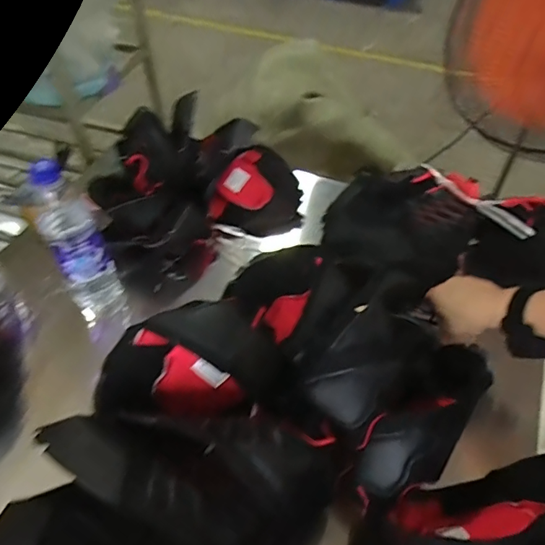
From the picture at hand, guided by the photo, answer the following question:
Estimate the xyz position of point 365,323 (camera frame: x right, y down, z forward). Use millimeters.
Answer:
(94, 52, 495)

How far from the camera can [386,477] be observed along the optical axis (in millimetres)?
449

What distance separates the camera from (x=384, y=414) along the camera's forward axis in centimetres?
45.3

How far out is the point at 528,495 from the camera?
463mm

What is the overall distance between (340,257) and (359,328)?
7.40 inches

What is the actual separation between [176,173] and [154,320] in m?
0.352

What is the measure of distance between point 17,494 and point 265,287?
0.402m

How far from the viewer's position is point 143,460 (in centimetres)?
41.6

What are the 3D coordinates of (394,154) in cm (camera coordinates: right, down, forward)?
(37.8, -36.6, 152.0)

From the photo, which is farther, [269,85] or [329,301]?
[269,85]

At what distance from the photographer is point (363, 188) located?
0.704 metres

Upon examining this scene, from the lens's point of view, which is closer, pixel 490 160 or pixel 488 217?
pixel 488 217

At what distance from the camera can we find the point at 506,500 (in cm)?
47.7

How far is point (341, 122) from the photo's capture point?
1.354 meters

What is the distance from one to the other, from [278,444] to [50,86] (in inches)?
31.60

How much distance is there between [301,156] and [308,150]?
0.109 ft

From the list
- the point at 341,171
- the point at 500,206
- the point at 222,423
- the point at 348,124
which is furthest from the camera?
the point at 341,171

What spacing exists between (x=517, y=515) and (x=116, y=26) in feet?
3.653

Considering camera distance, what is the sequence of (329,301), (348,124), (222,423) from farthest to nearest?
1. (348,124)
2. (329,301)
3. (222,423)

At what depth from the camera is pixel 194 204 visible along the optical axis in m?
0.764

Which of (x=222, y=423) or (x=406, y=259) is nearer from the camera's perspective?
(x=222, y=423)

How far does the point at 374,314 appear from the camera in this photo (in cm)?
50.7

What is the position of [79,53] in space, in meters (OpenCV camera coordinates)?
(-0.342, -0.388, 0.868)
